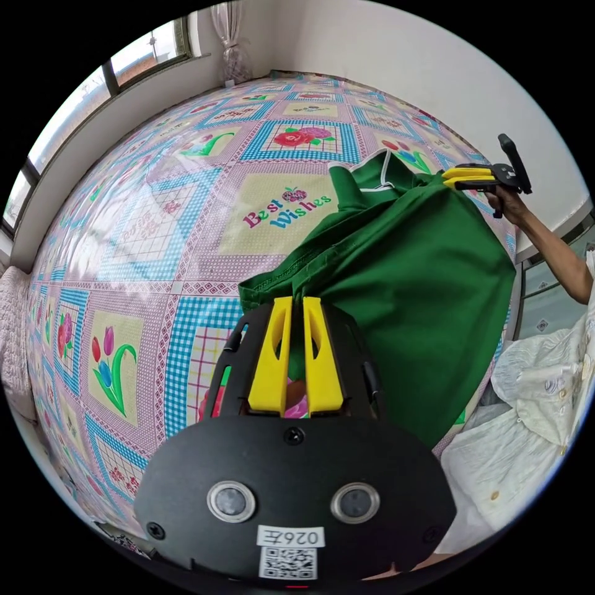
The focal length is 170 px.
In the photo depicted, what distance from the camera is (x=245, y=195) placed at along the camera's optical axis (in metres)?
0.320

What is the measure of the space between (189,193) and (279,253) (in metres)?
0.310

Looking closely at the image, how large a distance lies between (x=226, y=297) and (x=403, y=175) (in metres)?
0.510

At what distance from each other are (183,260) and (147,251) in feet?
0.425

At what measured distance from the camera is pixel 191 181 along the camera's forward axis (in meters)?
0.343

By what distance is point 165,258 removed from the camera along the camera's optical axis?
0.287m

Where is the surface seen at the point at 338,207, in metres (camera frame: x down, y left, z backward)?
(-0.189, -0.077, -0.312)

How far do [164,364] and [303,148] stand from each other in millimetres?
609

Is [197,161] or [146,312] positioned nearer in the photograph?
[146,312]

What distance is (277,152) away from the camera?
368 mm

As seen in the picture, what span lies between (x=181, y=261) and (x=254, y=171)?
270 millimetres

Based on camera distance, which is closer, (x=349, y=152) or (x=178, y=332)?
(x=178, y=332)

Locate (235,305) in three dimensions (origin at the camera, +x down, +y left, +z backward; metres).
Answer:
(0.004, 0.100, -0.261)

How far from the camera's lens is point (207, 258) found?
0.285m

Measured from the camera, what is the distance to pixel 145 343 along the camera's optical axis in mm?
245

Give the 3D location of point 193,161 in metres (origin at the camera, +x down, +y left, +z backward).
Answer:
(-0.434, 0.327, -0.366)

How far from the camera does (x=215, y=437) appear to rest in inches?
1.75

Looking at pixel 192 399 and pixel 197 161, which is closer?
pixel 192 399

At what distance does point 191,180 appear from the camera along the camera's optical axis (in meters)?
0.344

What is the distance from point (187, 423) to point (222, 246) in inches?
12.47

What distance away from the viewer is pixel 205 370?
235 millimetres
